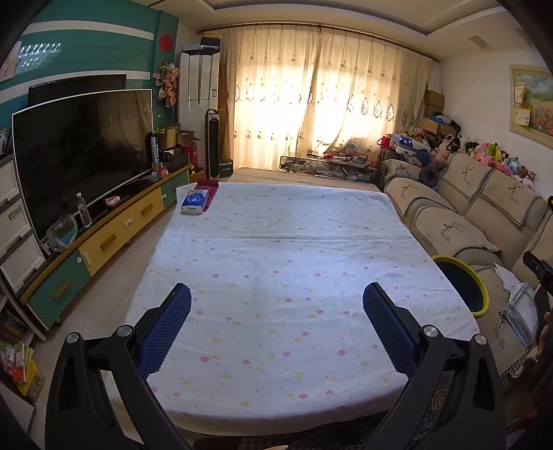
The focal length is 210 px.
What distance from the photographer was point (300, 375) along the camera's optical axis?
0.201 meters

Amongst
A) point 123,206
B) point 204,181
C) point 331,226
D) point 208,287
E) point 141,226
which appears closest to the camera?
point 208,287

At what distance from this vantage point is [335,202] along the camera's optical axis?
22.88 inches

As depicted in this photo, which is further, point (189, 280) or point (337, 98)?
point (337, 98)

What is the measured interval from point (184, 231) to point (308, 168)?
95.76 inches

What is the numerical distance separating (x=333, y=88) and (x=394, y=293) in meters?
2.876

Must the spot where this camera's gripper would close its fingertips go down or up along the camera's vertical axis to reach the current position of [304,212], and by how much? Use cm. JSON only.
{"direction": "up", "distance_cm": 7.5}

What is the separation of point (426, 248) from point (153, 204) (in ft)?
7.136

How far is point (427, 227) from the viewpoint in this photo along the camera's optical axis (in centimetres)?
123.5

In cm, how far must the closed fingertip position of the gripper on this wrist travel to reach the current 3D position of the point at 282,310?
17.2

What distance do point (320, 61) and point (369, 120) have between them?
1.046m

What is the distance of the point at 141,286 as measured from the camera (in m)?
0.287

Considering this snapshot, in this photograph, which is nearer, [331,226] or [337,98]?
[331,226]

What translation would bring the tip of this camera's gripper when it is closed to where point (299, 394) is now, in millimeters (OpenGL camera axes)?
(28, -146, -50)

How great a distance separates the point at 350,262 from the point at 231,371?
280 millimetres

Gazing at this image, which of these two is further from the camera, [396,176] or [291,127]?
[291,127]

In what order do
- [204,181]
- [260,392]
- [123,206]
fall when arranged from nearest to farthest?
[260,392], [204,181], [123,206]

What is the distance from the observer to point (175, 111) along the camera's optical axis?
85.24 inches

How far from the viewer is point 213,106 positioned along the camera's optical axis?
7.471ft

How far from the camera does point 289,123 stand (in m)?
2.672

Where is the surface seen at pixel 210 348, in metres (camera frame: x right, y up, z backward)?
(-0.077, -0.146, -0.222)

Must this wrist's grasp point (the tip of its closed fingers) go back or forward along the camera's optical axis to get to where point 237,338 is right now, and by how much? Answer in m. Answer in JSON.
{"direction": "forward", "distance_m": 0.108}

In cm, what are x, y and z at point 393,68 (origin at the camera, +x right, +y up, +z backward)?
(163.4, 219.8, -196.5)

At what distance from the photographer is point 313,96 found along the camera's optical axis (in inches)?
95.85

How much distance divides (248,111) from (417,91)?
245.7 centimetres

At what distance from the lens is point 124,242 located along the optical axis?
131.2 cm

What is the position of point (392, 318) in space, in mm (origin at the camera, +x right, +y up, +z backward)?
(50, -38, -75)
